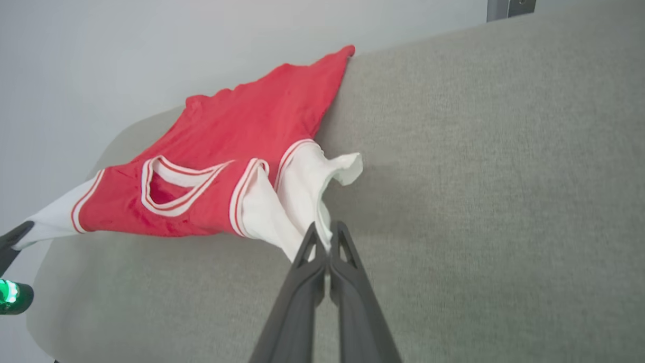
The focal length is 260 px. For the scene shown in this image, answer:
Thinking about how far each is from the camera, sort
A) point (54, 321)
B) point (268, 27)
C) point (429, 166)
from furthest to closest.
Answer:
point (268, 27)
point (54, 321)
point (429, 166)

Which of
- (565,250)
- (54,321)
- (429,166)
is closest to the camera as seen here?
(565,250)

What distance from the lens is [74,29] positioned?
23.90 inches

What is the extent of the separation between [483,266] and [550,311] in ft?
0.147

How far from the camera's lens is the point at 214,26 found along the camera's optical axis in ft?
1.880

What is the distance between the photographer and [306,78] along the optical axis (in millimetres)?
359

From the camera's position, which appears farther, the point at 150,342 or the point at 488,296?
the point at 150,342

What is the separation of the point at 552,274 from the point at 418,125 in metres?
0.162

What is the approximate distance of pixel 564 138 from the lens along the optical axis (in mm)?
207

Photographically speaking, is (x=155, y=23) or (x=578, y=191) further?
(x=155, y=23)

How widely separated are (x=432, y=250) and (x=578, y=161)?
13.2cm

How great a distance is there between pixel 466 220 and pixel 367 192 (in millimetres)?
85

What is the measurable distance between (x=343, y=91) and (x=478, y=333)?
28.2 centimetres

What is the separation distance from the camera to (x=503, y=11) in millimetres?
477

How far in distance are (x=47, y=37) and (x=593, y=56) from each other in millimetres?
1066

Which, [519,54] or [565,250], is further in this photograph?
[519,54]

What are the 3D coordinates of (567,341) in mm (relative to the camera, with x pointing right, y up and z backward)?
(149, -97, -152)

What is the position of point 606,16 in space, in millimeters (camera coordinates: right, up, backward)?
(302, 176, -258)

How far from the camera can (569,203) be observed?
0.604ft

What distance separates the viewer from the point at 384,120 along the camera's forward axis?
28.3 centimetres

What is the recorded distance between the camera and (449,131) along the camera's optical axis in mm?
248

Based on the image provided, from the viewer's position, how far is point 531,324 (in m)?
0.162

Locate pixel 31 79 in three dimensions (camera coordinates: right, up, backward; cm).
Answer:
(-80.7, 28.3, -68.6)
